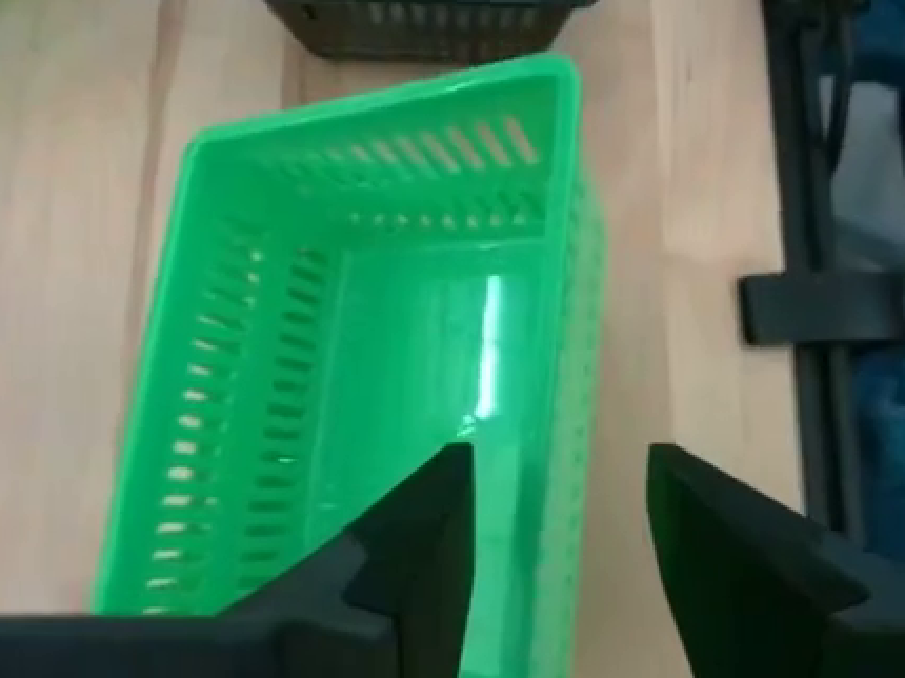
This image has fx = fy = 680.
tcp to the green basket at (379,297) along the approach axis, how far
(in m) 0.12 metres.
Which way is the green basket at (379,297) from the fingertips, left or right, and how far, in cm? Left by 5 centimetres.
